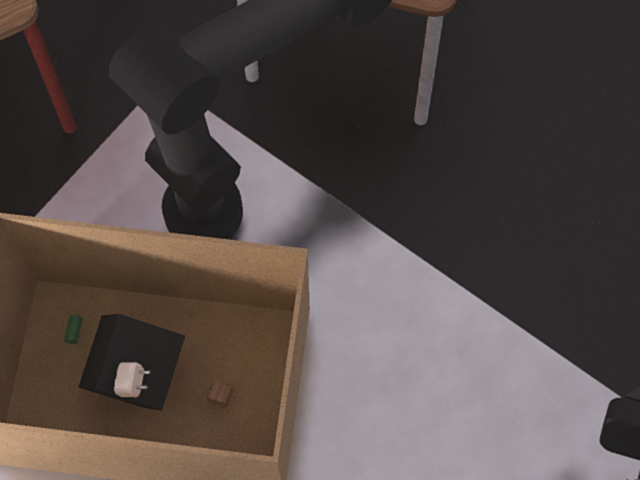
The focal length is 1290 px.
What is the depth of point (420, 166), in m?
2.741
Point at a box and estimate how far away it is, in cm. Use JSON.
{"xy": [132, 348], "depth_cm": 159.8}
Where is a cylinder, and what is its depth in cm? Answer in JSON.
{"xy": [73, 329], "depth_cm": 171.6}
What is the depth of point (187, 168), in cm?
159.0
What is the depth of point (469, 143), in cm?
276.1
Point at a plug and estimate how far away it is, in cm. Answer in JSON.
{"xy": [129, 379], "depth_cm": 155.9}
